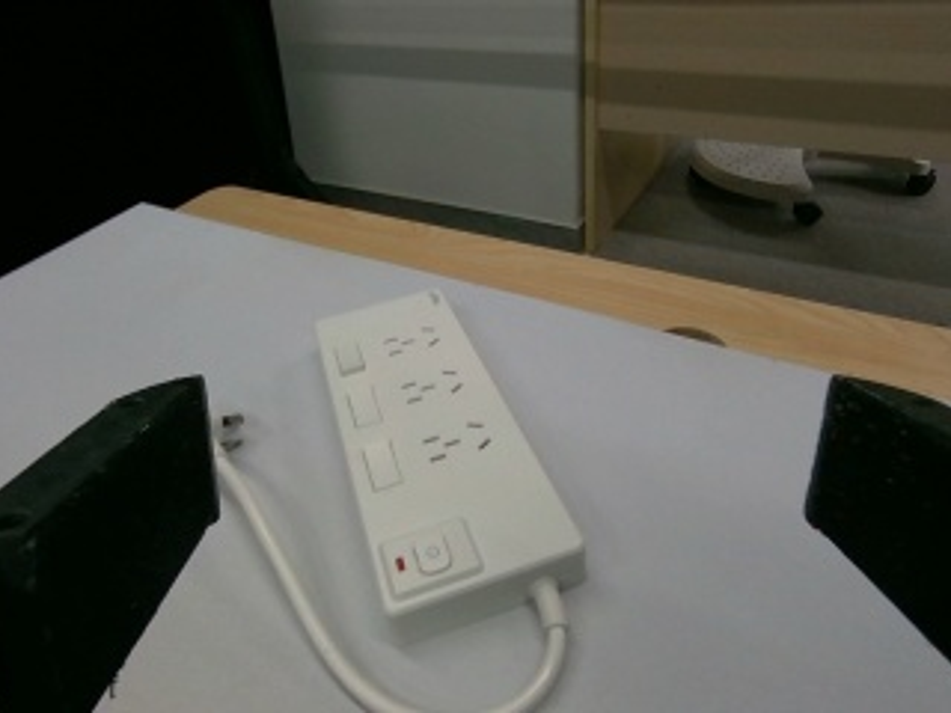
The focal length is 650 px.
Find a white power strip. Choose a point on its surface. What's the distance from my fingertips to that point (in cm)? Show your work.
Where the fingertips would meet: pixel (501, 393), depth: about 11.2 cm
White power strip: pixel (471, 530), depth: about 27.4 cm
Ahead = object depth - fingertip depth = 27.4 - 11.2 = 16.2 cm
Right of the fingertips: about 0.0 cm
Down from the fingertips: about 6.8 cm
Straight-line distance = sqrt(ahead^2 + right^2 + down^2) = sqrt(16.2^2 + 0.0^2 + 6.8^2) = 17.6 cm
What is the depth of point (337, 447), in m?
0.357
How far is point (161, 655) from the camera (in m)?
0.272
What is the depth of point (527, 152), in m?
1.588
